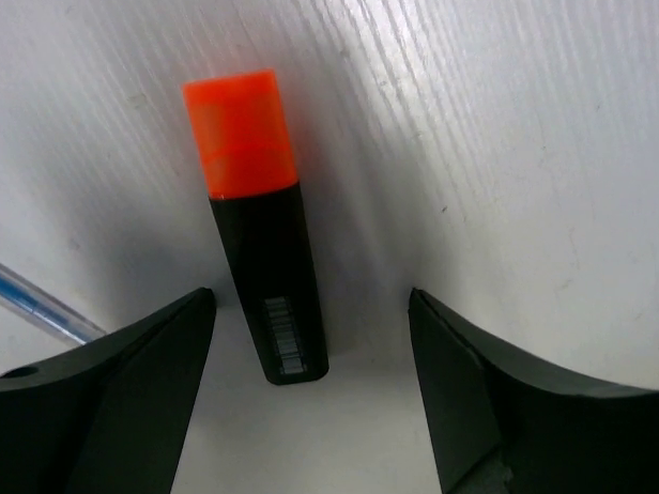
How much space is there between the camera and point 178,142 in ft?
0.425

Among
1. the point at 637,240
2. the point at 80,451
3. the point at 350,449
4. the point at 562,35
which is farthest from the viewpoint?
the point at 350,449

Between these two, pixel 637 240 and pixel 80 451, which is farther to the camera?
pixel 637 240

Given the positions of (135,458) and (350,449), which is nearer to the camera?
(135,458)

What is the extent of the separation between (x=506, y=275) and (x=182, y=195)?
11.4 cm

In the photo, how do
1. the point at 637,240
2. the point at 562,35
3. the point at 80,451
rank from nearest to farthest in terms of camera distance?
the point at 80,451
the point at 562,35
the point at 637,240

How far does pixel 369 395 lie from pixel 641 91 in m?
0.138

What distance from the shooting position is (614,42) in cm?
12.0

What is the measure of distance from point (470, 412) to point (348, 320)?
0.233ft

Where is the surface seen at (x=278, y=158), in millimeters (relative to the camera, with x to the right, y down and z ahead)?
(-14, -25, 118)

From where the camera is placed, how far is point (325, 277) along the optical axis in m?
0.148

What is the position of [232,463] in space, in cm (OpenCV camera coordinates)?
(-4.2, 9.5, 18.1)

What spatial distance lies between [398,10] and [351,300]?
0.306 feet

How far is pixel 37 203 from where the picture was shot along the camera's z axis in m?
0.136

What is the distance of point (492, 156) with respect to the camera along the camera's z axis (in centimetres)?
13.3

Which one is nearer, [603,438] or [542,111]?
[603,438]

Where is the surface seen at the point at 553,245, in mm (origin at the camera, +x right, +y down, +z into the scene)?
(78, -1, 144)

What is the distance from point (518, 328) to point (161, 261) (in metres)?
0.133

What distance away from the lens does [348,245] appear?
0.143m

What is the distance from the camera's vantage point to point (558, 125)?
129 mm

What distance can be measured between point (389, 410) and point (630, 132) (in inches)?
5.13

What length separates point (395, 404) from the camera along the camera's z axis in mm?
169

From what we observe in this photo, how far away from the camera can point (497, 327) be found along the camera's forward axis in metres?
0.156
